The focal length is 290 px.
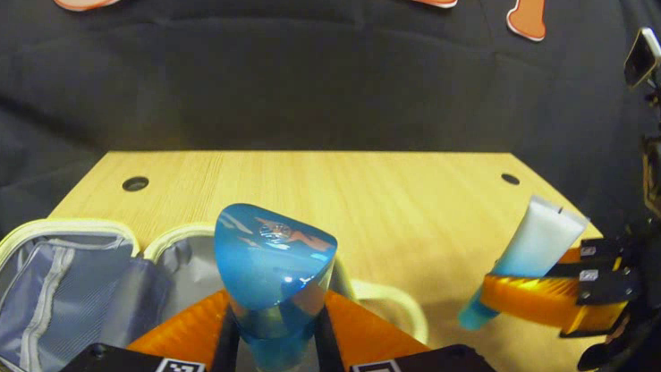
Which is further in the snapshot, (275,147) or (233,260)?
(275,147)

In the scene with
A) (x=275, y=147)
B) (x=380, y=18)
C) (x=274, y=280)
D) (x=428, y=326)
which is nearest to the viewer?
(x=274, y=280)

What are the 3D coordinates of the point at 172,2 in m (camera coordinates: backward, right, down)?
(-0.322, -0.245, -0.343)

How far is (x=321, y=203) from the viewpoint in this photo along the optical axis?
52.0 cm

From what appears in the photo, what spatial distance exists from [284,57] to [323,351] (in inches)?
19.46

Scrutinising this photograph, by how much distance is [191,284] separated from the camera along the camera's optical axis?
300 mm

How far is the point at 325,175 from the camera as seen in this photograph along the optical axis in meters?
0.59

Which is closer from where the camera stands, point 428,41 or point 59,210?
point 59,210

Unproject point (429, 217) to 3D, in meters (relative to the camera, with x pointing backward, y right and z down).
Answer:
(-0.513, 0.188, 0.069)

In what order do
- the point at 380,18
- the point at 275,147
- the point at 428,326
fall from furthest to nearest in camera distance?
the point at 275,147
the point at 380,18
the point at 428,326

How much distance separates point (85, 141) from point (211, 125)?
0.31 metres

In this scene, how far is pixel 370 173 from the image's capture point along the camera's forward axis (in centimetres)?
60.9

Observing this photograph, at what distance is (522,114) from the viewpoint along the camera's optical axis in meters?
0.68

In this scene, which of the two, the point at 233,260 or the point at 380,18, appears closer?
the point at 233,260

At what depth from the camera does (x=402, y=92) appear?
1.846ft

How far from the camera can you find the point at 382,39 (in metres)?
0.47

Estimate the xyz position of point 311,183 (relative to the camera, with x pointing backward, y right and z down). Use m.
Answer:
(-0.559, -0.036, -0.005)

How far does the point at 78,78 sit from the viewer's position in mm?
353

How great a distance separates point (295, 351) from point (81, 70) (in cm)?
60.7

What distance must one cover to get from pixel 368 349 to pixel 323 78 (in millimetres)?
510

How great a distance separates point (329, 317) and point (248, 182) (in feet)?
1.49

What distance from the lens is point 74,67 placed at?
0.33 m

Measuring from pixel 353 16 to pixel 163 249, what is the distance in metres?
0.51
